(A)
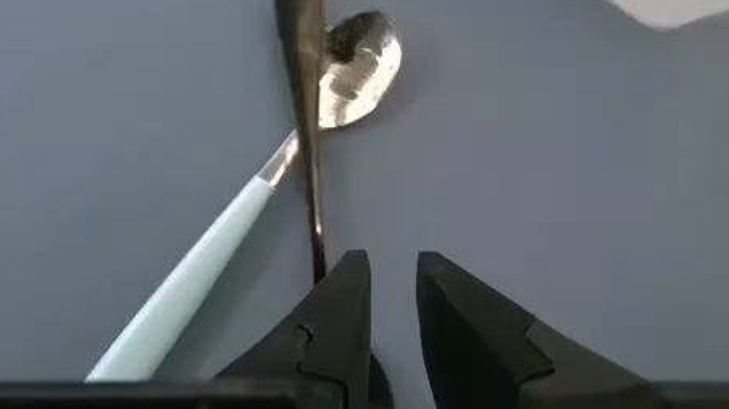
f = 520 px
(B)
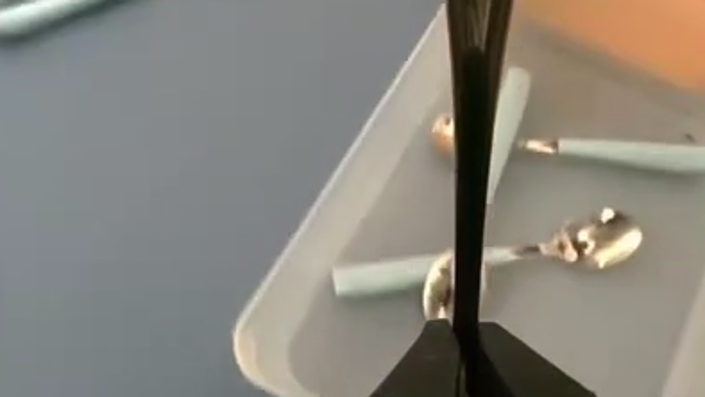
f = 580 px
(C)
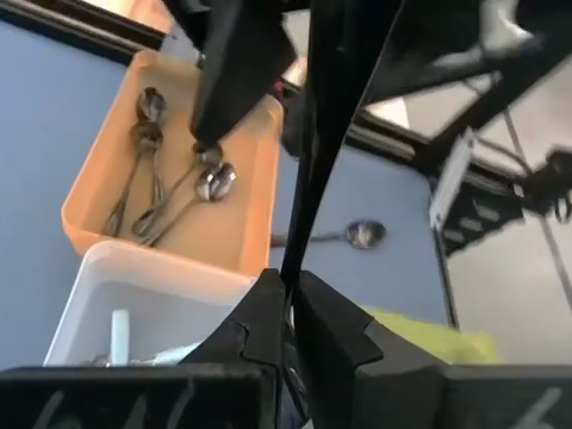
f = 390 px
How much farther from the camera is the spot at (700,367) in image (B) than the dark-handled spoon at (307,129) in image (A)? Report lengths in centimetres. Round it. 9 cm.
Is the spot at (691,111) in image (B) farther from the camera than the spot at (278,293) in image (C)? Yep.
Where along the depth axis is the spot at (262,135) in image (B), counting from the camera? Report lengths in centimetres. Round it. 33 cm.
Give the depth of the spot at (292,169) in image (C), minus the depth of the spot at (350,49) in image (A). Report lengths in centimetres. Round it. 35 cm.
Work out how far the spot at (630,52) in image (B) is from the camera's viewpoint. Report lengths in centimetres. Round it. 31 cm.
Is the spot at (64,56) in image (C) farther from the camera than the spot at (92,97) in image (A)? Yep.
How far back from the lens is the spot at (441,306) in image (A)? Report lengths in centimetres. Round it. 9 cm.
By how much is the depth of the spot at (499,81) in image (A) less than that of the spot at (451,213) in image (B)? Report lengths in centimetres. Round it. 11 cm.
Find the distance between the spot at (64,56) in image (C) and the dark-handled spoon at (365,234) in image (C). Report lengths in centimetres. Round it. 45 cm.
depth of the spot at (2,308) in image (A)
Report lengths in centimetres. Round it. 16 cm.
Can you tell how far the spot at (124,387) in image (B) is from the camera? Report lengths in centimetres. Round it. 27 cm.
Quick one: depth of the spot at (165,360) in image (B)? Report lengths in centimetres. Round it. 28 cm.
